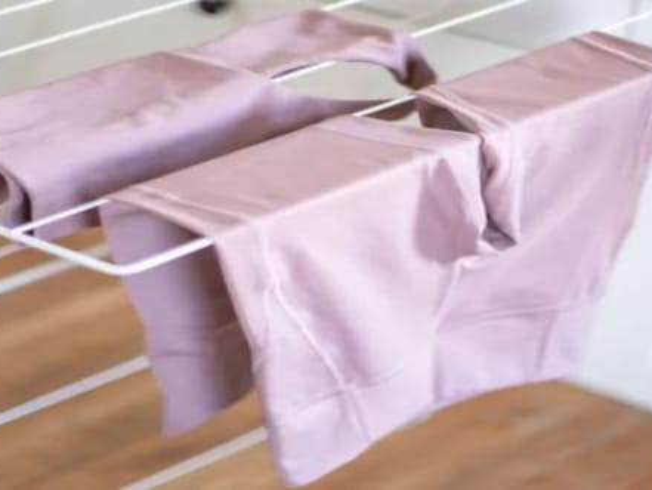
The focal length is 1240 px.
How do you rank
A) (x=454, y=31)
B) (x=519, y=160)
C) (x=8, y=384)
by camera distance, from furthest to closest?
(x=8, y=384) > (x=454, y=31) > (x=519, y=160)

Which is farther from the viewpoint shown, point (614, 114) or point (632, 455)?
point (632, 455)

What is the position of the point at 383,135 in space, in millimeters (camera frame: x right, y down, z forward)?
(42, -80, 908)

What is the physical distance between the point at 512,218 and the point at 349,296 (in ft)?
0.48

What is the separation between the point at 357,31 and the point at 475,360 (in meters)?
0.31

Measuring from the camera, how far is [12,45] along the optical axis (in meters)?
2.10

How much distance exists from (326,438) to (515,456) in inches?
33.4

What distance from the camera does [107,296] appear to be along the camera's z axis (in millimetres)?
2093

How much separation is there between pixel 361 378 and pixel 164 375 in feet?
0.49

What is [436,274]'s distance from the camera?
97 centimetres

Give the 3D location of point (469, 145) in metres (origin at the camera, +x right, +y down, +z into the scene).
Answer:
(0.10, -0.07, 0.89)

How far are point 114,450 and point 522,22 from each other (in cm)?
82

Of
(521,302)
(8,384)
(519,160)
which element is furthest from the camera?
(8,384)

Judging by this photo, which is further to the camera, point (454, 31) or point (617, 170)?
point (454, 31)

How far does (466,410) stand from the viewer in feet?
6.07

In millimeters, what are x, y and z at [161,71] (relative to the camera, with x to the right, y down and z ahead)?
(-136, -143, 1038)

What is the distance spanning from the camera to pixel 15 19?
207 centimetres

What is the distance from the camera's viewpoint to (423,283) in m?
0.96

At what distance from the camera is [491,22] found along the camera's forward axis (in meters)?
1.55

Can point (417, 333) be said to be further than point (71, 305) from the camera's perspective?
No

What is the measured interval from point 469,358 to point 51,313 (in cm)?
112

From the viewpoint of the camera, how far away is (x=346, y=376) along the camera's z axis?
3.15ft

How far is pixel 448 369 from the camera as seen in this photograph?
108 cm
